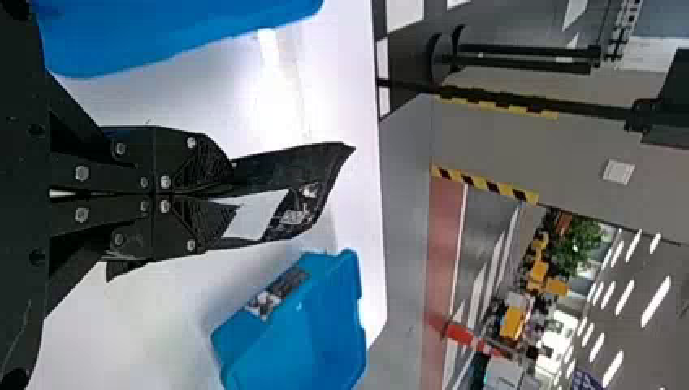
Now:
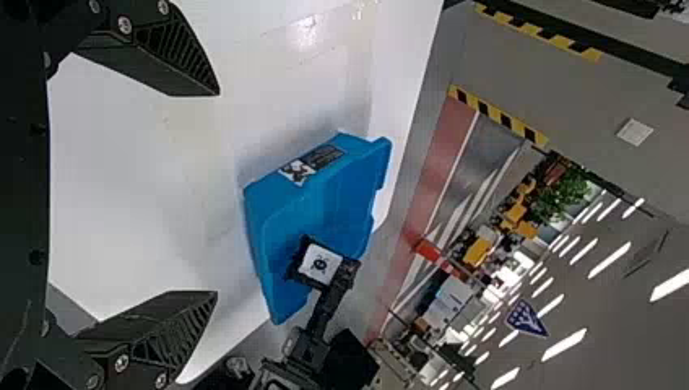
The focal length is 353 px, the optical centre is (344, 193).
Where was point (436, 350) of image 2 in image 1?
out of view
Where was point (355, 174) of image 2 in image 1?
[331, 289]
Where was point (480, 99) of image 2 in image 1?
[462, 173]
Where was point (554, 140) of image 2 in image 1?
[545, 197]
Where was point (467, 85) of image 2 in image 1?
[447, 163]
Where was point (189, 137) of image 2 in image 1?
[138, 300]
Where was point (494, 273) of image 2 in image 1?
[540, 342]
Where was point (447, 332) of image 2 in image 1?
out of view
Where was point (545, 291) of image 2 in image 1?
[601, 352]
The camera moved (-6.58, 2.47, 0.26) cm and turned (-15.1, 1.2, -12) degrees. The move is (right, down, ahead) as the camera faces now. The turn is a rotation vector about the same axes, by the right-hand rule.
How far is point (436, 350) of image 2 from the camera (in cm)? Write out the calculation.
In image 1: out of view, so can't triangulate
Estimated depth ≈ 696.5 cm
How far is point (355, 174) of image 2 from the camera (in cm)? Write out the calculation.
In image 1: (331, 289)
Lens distortion: small
With the camera's turn undone = (331, 289) rotated by (15.1, -1.2, 12) degrees = (315, 189)
Disparity in x = 315 - 355 = -40 px
Pixels from centre = 315 - 344 = -29 px
Depth = (focal length * move right - pixels from centre * move ahead) / disparity = (353 * (-6.58) - (-29) * 0.26) / (-40) = (-2322.74 - (-7.54)) / (-40) = -2315.2 / (-40) = 57.9 cm
